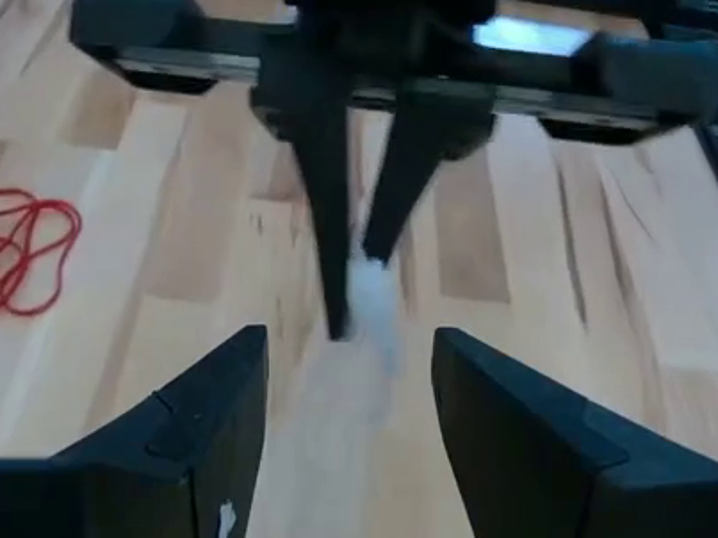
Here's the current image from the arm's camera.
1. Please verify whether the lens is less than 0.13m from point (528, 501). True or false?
true
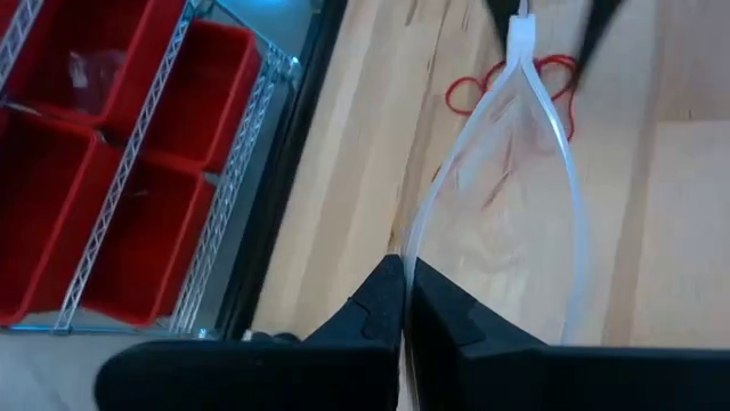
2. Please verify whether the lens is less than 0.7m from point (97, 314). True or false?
false
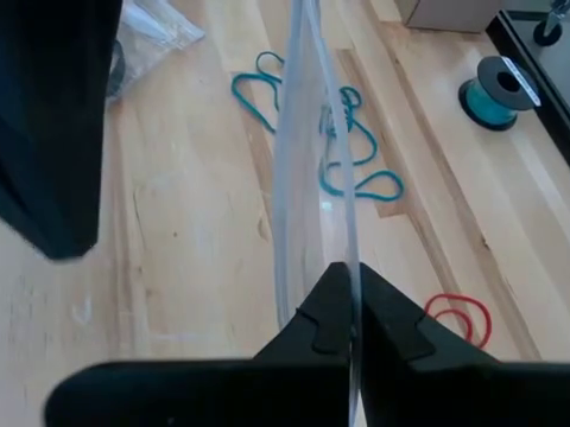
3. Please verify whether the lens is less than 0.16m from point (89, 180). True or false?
true
